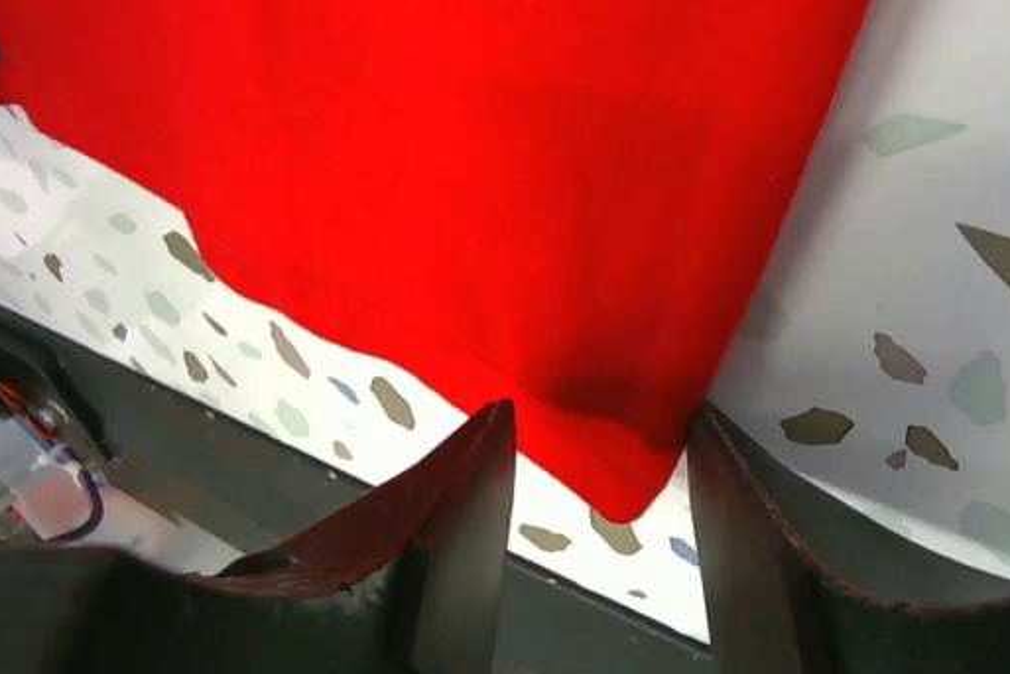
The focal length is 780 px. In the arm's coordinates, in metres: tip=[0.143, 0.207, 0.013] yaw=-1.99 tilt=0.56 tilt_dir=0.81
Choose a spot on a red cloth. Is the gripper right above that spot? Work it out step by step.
Red cloth: at (477, 105)
Spot straight below the gripper: (613, 403)
Offset right in the picture: about -0.025 m
Offset up in the picture: about 0.057 m
Picture right, in the arm's axes = (cos(yaw), sin(yaw)) = (cos(-1.99), sin(-1.99)) = (-0.407, -0.913)
Picture up, in the arm's axes = (-sin(yaw), cos(yaw)) = (0.913, -0.407)
Move = offset right * picture right + offset up * picture up = -0.025 * (-0.407, -0.913) + 0.057 * (0.913, -0.407) = (0.062, 0.000) m
Target = tip + move = (0.143, 0.207) + (0.062, 0.000) = (0.205, 0.207) m
Length of the move = sqrt(0.062^2 + 0.000^2) = 0.062 m
Lined up (within 0.02 m)? 0.062 >= 0.02, so no
